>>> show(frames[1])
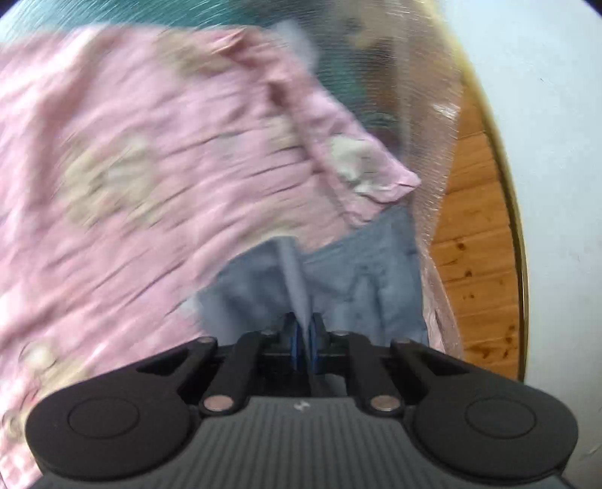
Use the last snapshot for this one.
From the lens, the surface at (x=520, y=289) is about 46 cm away.
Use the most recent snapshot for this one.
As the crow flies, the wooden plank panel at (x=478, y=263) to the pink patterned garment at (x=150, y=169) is 55 cm.
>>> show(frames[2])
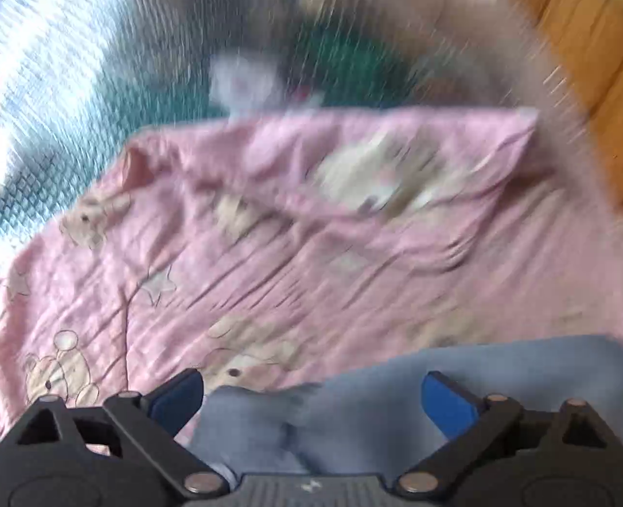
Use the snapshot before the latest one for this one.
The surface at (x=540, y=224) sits 40 cm from the camera.
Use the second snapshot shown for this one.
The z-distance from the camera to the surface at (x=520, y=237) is 26 cm.
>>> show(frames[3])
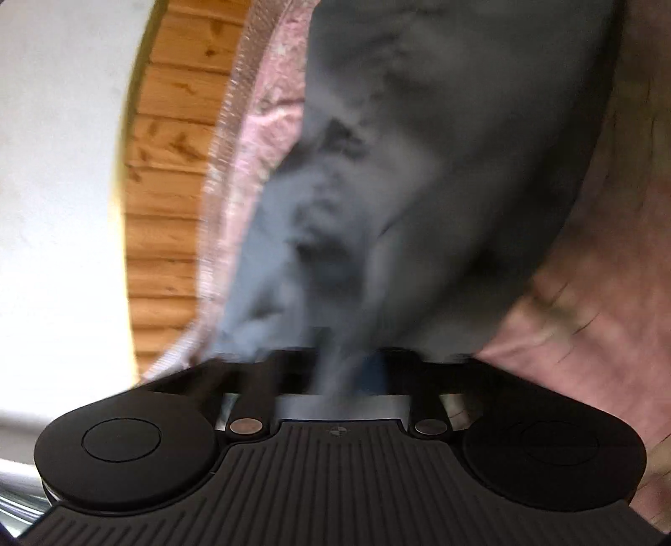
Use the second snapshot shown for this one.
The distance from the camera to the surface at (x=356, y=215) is 25 cm.
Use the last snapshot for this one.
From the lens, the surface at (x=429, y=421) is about 6 cm away.
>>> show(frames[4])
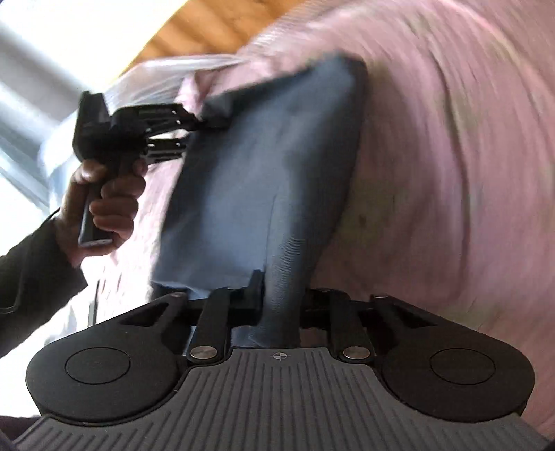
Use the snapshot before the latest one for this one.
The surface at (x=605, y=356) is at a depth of 11 cm.
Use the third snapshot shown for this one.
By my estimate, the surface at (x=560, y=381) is 13 cm from the camera.
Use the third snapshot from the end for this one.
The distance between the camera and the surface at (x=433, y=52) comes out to 29 cm.
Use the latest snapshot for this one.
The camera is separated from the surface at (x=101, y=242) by 23 cm.
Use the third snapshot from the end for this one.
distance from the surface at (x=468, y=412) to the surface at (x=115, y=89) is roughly 38 cm
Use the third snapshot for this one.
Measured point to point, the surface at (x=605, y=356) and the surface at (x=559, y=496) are 12 cm apart.
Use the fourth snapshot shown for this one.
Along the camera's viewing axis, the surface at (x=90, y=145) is 21 cm out.
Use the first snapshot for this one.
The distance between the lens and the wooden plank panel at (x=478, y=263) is 47 cm.
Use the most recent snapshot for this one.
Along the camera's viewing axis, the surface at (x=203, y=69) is 53 cm out.
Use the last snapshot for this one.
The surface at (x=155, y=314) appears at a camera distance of 8 cm.
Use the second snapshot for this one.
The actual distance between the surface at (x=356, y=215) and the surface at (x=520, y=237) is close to 14 cm.
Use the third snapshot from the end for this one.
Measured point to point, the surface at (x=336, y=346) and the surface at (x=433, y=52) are 28 cm apart.
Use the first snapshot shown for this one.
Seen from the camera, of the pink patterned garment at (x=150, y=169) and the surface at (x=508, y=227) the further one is the surface at (x=508, y=227).
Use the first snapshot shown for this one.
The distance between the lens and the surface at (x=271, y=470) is 4 cm.
